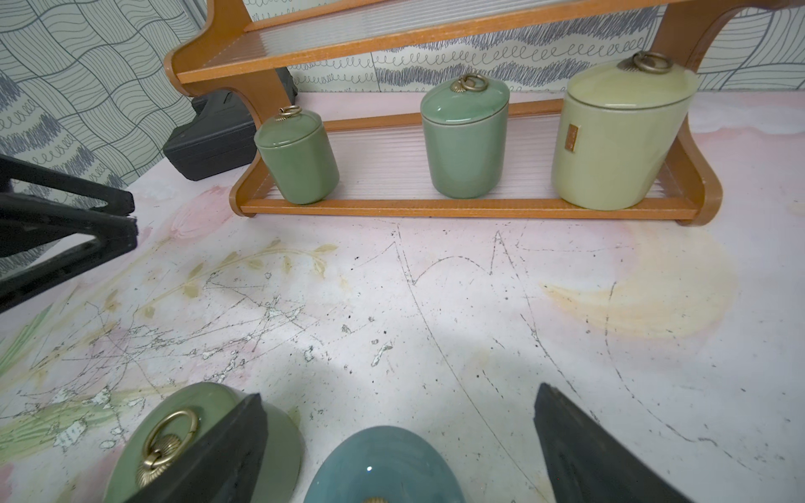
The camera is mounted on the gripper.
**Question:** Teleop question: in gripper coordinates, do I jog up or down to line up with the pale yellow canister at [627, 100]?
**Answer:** Move up.

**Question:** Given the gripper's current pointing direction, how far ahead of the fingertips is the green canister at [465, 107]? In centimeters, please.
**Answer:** Something like 19.9 centimeters.

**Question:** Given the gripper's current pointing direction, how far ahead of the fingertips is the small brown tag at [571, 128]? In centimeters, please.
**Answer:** Something like 17.6 centimeters.

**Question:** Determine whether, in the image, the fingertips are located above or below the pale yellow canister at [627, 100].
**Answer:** The fingertips appear below the pale yellow canister at [627, 100] in the image.

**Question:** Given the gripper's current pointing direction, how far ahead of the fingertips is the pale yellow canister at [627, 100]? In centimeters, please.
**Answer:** Something like 15.1 centimeters.

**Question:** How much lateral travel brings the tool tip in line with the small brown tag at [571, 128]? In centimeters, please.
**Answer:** Looks like 13.5 centimeters right.

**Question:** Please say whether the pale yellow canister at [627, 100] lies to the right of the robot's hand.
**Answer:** yep

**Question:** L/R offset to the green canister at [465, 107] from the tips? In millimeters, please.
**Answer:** Something like 54 millimeters right.

